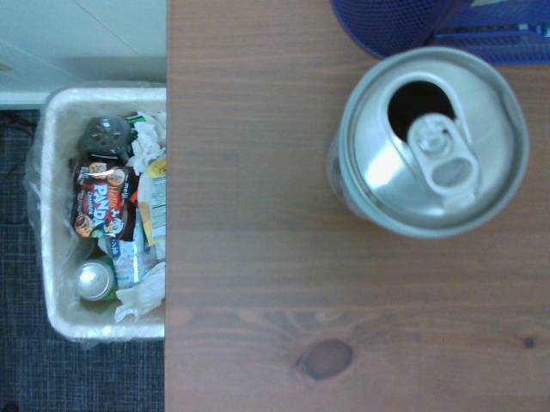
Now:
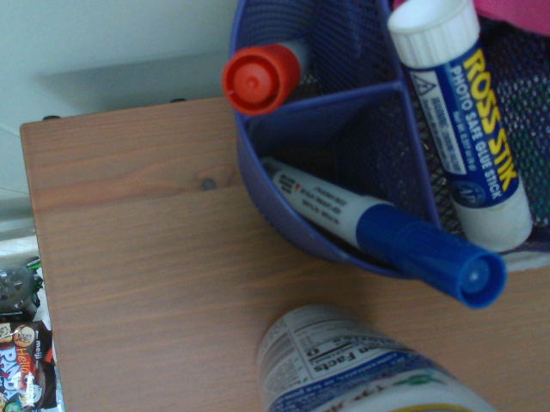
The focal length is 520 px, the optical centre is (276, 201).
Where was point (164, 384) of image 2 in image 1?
[233, 136]
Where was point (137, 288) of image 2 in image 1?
[224, 63]
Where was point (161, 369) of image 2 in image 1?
[233, 125]
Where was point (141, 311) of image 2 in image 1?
[225, 80]
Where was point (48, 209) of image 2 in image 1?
out of view
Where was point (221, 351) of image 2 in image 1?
[278, 121]
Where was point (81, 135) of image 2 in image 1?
out of view
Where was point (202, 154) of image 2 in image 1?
out of view
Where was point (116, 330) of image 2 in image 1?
[205, 91]
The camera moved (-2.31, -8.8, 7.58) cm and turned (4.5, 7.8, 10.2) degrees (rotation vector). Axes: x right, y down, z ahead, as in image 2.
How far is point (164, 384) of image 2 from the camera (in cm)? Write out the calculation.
Same point in image 1: (233, 136)
Lens distortion: small
Without the rotation = (233, 136) rotated by (-4.5, -7.8, -10.2) degrees = (154, 191)
Shift in y = 191 - 384 = -193 px
Pixels from centre = 191 - 201 = -10 px
Depth = (focal length · move down - pixels from centre · move ahead) / shift = (520 · (-8.8) - (-10) · 7.58) / (-193) = (-4576 - (-75.8)) / (-193) = -4500.2 / (-193) = 23.3 cm
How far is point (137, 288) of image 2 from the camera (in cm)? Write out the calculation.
Same point in image 1: (224, 63)
Lens distortion: small
Without the rotation = (224, 63) rotated by (-4.5, -7.8, -10.2) degrees = (132, 120)
Shift in y = 120 - 288 = -168 px
Pixels from centre = 120 - 201 = -81 px
Depth = (focal length · move down - pixels from centre · move ahead) / shift = (520 · (-8.8) - (-81) · 7.58) / (-168) = (-4576 - (-613.98)) / (-168) = -3962.02 / (-168) = 23.6 cm
